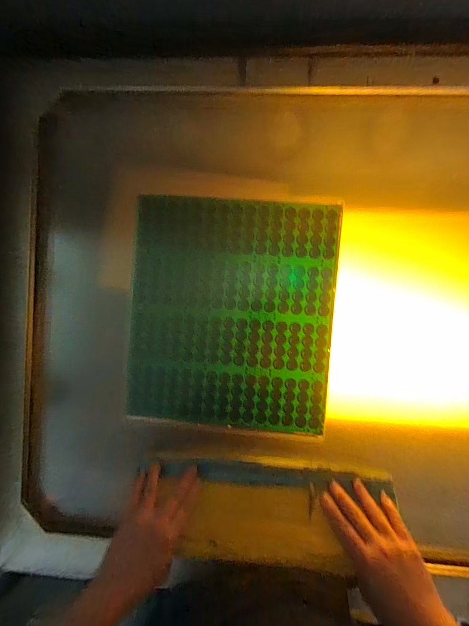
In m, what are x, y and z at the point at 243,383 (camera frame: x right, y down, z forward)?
(0.014, 0.117, 0.491)

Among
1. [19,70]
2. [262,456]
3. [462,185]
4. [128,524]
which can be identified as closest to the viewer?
[128,524]

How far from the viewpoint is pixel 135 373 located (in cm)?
49.5

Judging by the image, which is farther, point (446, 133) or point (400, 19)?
point (400, 19)

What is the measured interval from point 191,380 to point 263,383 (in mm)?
121

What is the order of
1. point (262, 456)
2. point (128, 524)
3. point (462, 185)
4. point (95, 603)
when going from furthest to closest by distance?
point (462, 185) → point (262, 456) → point (128, 524) → point (95, 603)

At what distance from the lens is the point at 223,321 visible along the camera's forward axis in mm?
491

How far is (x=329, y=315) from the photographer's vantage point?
0.477 meters

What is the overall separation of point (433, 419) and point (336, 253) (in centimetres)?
62.6

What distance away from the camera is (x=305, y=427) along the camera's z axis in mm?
486

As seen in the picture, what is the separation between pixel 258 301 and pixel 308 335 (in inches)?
3.90

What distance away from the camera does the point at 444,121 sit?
558mm

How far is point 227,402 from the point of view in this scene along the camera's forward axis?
49.2 cm

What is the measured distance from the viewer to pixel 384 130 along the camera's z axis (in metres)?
0.607

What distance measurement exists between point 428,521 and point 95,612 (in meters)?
0.882

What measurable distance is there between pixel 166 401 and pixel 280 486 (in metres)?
0.225

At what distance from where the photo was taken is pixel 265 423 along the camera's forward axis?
1.602ft

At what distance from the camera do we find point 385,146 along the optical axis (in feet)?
2.089

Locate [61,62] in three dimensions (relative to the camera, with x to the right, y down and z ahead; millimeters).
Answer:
(-337, -487, 573)

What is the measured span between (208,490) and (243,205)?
45.2 centimetres

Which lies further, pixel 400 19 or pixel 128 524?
pixel 400 19

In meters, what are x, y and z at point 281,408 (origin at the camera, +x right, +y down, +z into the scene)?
(0.078, 0.159, 0.488)

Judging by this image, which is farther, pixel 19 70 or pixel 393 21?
pixel 393 21
